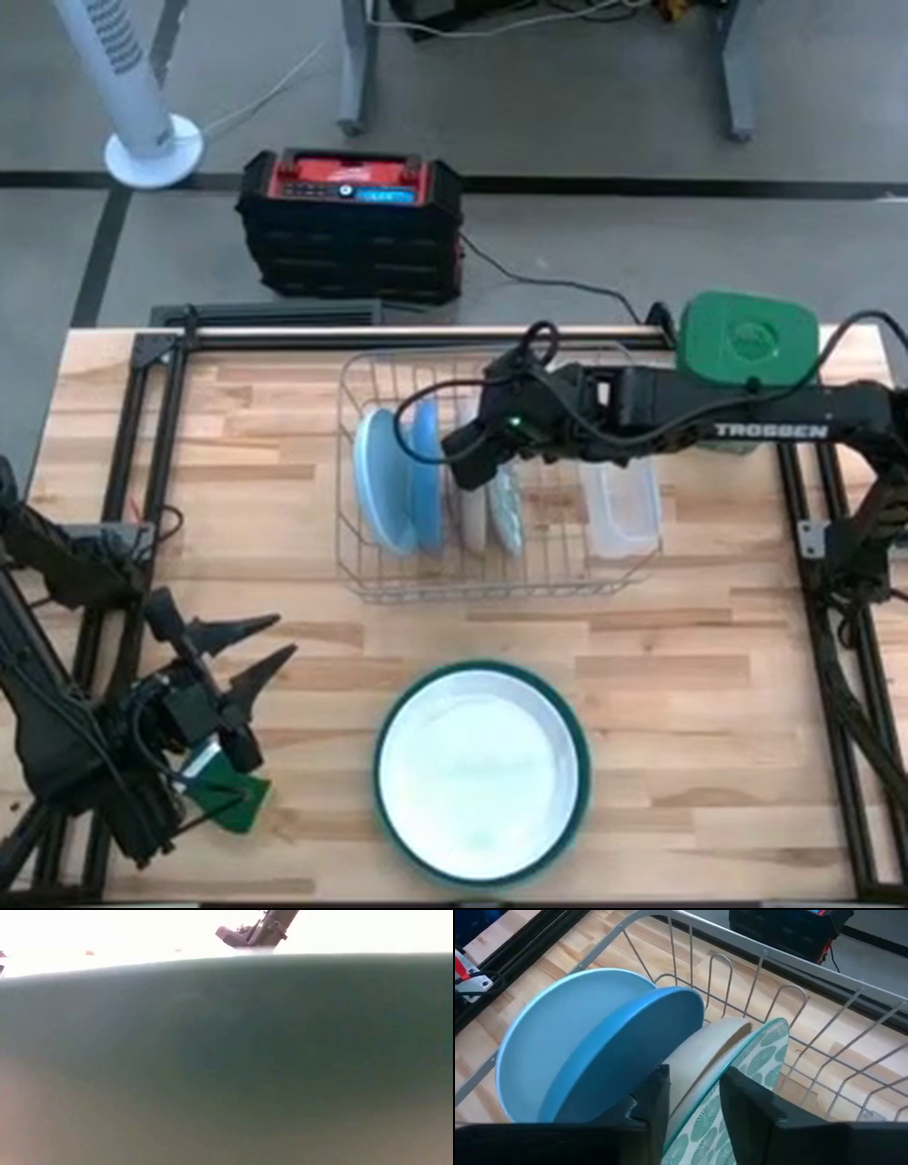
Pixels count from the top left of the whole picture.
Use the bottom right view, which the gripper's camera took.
The round cream plate at pixel column 698, row 1063: lateral and vertical shift needed to align the TCP? (Unit: meters) Roughly is fine.
left 0.00 / up 0.01
What's the z-distance of the round cream plate at pixel column 698, row 1063 from the camera? (Unit: meters) Roughly is fine. Digits only.
0.10
